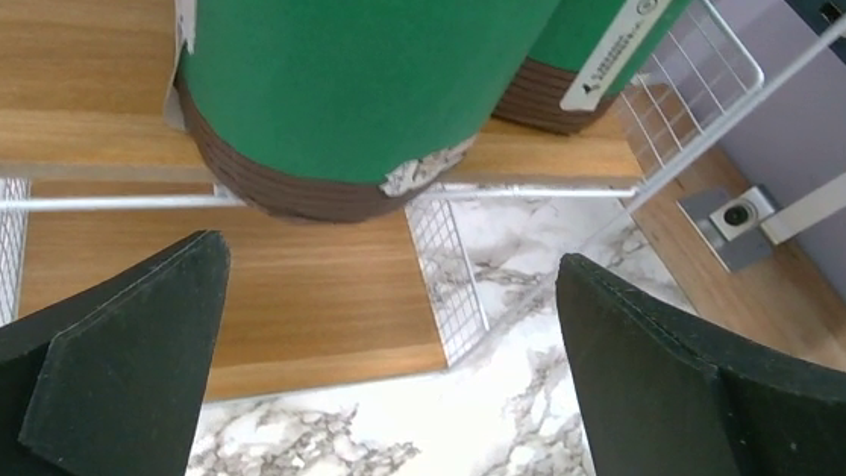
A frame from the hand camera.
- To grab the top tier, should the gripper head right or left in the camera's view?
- left
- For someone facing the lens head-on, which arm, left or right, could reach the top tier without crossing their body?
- right
